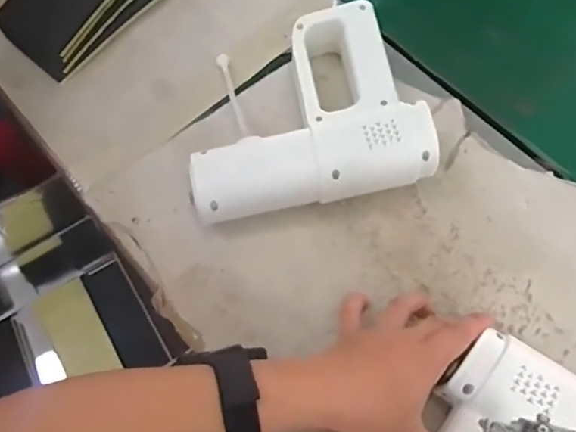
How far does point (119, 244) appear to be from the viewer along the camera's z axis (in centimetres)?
49.8

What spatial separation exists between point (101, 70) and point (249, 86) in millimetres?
159

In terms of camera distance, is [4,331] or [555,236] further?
[4,331]

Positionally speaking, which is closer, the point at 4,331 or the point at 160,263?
the point at 160,263

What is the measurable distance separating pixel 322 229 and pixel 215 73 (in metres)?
0.20

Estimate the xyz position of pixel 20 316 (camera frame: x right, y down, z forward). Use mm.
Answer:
(-588, 222, 1171)

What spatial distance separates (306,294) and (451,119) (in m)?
0.22

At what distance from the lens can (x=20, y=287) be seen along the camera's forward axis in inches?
45.32

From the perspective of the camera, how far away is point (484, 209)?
0.51m

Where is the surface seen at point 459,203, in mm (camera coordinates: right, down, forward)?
(153, -12, 514)

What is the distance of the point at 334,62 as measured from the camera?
57.3 cm

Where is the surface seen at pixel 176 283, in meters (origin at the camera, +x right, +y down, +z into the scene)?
(-0.097, 0.058, 0.474)

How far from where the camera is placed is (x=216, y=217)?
47.2 centimetres

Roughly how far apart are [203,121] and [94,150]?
0.11 metres

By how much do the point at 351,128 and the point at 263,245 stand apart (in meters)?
0.13

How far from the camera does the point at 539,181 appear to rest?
0.52 m

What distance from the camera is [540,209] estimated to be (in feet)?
1.68

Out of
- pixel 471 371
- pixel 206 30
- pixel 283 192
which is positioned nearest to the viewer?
pixel 471 371

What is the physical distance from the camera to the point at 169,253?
0.48 meters

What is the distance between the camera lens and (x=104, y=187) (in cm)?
50.4

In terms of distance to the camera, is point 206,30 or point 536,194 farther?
point 206,30

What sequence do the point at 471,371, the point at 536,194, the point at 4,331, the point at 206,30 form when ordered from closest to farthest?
the point at 471,371
the point at 536,194
the point at 206,30
the point at 4,331

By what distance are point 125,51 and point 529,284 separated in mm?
450
